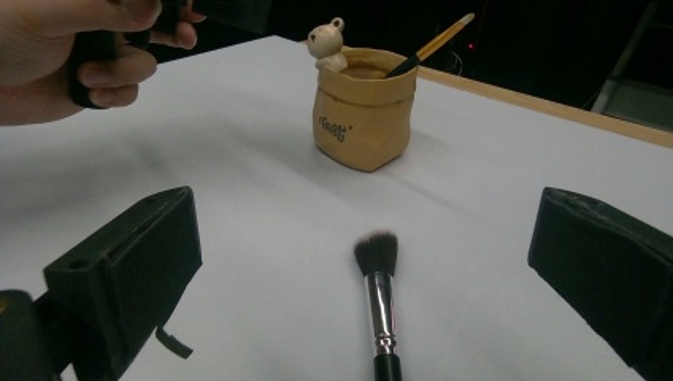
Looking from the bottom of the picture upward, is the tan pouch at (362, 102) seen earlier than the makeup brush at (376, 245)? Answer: no
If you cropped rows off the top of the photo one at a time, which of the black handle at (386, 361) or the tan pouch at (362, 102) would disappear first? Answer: the tan pouch
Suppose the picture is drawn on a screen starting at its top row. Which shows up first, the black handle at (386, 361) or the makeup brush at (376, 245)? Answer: the makeup brush
